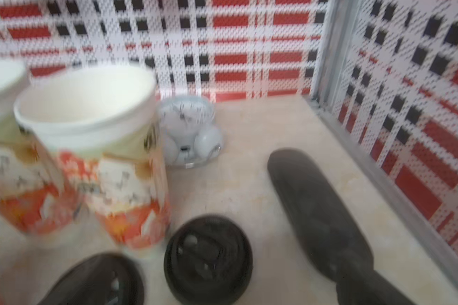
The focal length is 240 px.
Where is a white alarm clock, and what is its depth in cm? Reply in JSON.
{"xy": [193, 142], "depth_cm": 33.6}
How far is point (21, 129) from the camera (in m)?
0.185
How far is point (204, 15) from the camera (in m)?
0.445
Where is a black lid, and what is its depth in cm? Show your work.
Position in the image: (209, 253)
Opposite edges: (167, 282), (249, 244)
Apparent size = √((249 - 167)² + (282 - 244)²) = 90 px
Physical size ≈ 8.7 cm
Distance = focal length × physical size / apparent size = 240 × 8.7 / 90 = 23.2 cm
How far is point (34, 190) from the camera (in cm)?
21.3
